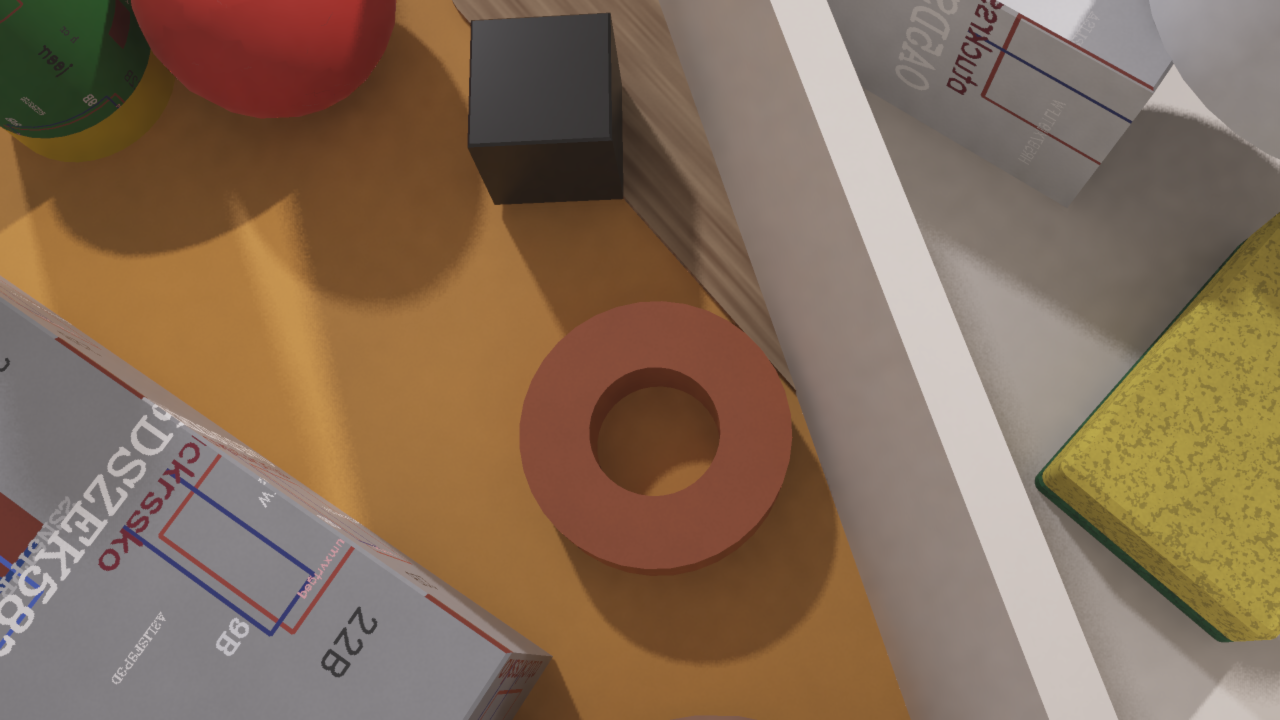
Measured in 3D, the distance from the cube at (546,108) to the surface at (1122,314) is 15.7cm.
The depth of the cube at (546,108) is 27.1cm.
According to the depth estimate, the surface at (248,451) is 27.5cm from the camera.
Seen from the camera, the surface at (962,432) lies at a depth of 16.0cm.
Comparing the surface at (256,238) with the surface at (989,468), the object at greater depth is the surface at (256,238).
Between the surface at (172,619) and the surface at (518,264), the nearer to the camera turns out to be the surface at (172,619).
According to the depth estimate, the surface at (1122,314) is 28.3cm from the camera.
